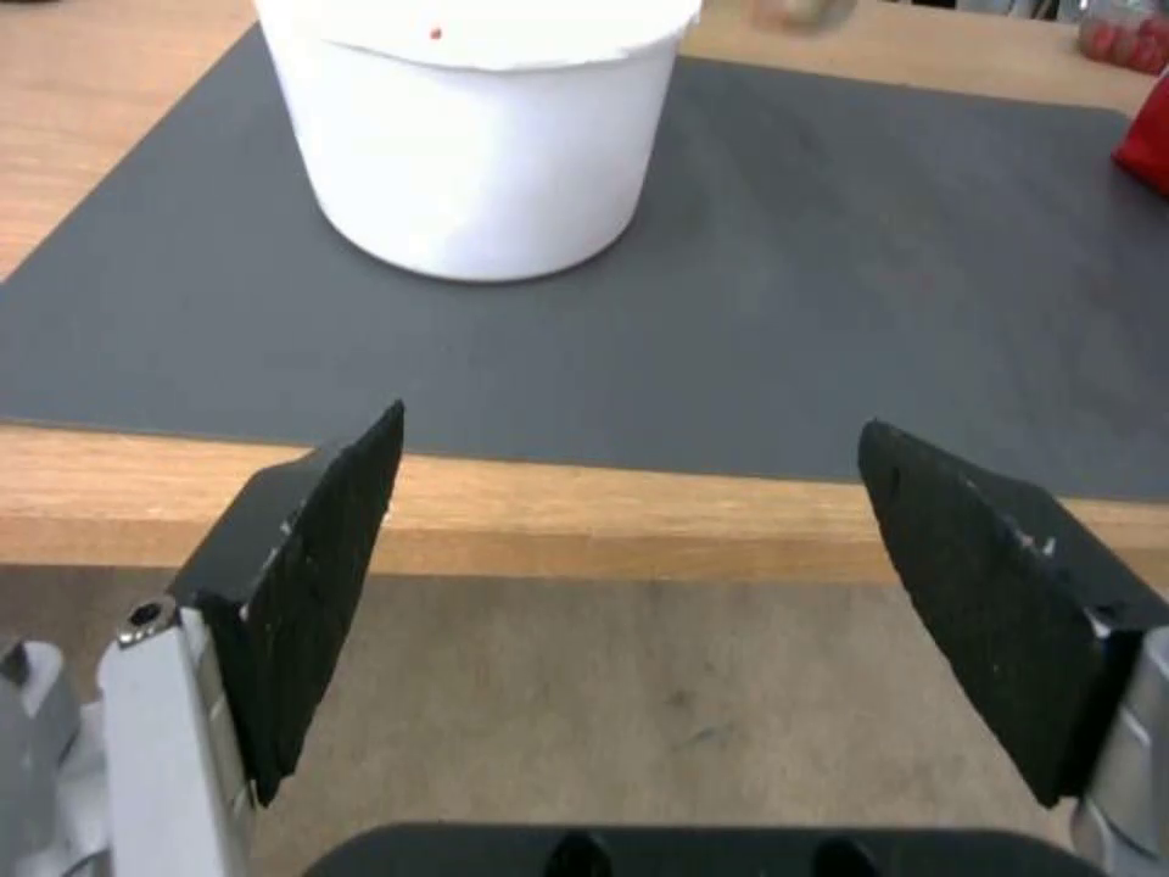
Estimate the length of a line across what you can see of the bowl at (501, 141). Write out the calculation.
Physical span ≈ 17.2 cm
Endpoints: (296, 141), (654, 141)
Span in pixels = 654 − 296 = 358 px
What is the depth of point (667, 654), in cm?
106.1
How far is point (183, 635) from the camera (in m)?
0.072
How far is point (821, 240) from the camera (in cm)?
35.4
